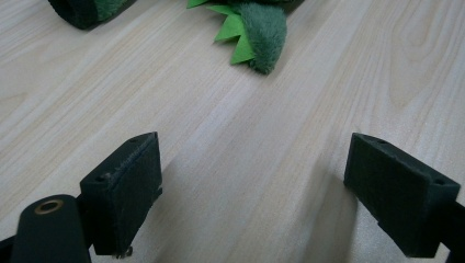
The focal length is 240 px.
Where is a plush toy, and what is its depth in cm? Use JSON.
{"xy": [253, 24], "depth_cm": 12.6}
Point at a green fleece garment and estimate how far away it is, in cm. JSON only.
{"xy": [84, 13], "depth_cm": 14.1}
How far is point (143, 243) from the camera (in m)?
0.09
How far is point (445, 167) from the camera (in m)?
0.11
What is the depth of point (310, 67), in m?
0.14
